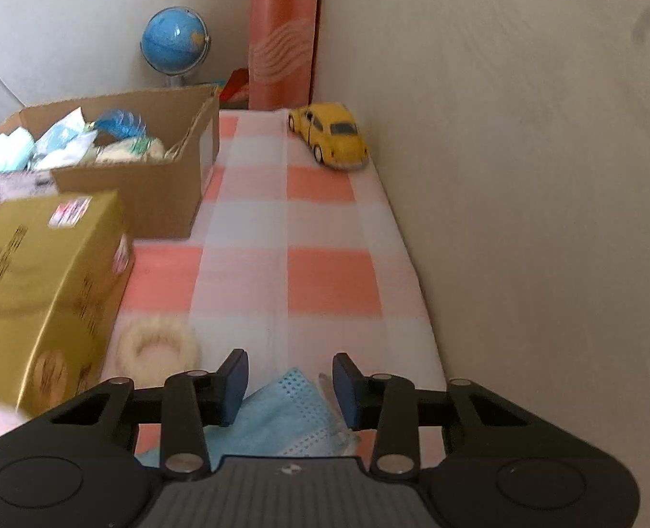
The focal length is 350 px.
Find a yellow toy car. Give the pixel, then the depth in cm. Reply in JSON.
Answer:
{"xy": [330, 135], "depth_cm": 31.0}

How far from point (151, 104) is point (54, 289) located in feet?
0.74

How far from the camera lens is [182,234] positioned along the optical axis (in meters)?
0.23

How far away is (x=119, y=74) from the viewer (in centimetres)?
96.8

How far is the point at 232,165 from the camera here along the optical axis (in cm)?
30.8

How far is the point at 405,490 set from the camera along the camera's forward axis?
50 millimetres

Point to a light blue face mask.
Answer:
(289, 413)

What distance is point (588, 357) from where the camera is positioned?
0.09 meters

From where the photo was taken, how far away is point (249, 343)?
0.593ft

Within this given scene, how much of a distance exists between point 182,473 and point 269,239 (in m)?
0.20

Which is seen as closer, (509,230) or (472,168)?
(509,230)

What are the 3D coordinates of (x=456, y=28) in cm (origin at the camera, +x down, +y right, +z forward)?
(-13.7, 8.0, 16.6)

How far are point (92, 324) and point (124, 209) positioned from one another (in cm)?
8.6

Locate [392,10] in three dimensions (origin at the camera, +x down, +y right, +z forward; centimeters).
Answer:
(-22.5, 6.6, 25.6)

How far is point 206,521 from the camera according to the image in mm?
40

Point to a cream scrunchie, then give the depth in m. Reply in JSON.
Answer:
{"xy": [158, 349], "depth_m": 0.163}

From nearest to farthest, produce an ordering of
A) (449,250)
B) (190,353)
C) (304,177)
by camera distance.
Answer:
(190,353)
(449,250)
(304,177)

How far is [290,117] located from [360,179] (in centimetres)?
12.2

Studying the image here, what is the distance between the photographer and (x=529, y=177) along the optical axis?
12.7 cm

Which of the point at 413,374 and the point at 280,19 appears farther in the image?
the point at 280,19
